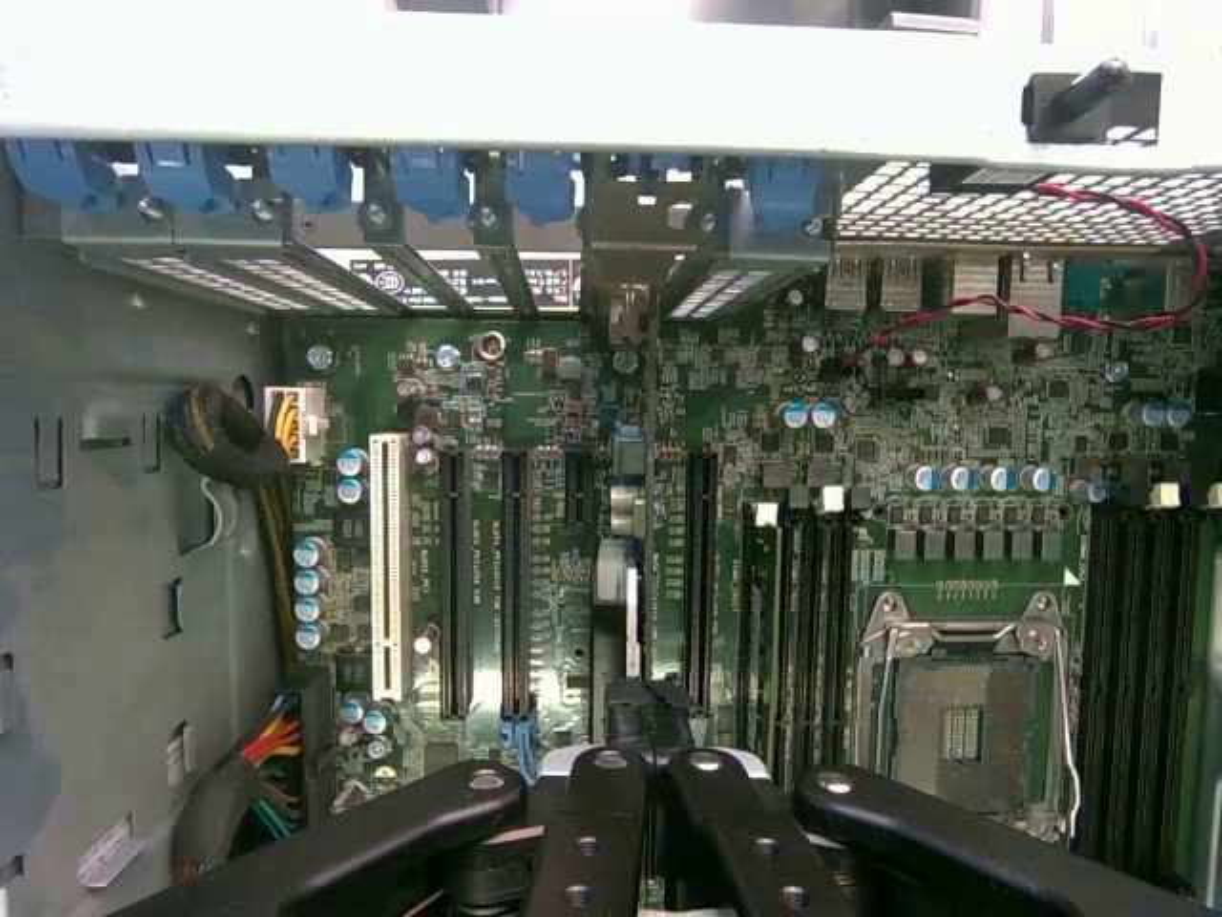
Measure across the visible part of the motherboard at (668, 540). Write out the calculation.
Actual span ≈ 31.8 cm
Edge pixels: (294, 510), (1207, 584)
Apparent span = √((1207 − 294)² + (584 − 510)²) = 916 px
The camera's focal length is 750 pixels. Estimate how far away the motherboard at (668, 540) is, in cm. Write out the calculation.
Distance from the camera = focal length × actual span / apparent span = 750 × 31.8 / 916 = 26.0 cm
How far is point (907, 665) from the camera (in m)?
0.26
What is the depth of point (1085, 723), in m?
0.27
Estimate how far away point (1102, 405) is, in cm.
25.8
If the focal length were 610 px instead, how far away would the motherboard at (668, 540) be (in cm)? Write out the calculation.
Distance from the camera = focal length × actual span / apparent span = 610 × 31.8 / 916 = 21.2 cm
